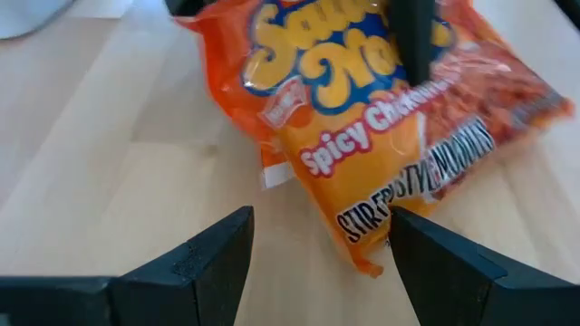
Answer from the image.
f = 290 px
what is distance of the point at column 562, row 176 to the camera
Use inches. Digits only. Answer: 5.5
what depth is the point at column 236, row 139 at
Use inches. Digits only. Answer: 6.0
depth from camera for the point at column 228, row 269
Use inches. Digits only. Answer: 3.1
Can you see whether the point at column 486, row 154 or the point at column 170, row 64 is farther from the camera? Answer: point at column 170, row 64
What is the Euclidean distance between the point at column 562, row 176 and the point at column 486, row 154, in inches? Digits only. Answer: 2.4
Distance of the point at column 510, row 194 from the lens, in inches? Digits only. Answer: 5.3
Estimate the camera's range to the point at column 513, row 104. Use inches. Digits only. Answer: 4.7
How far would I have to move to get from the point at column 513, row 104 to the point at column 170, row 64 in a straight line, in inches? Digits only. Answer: 7.3
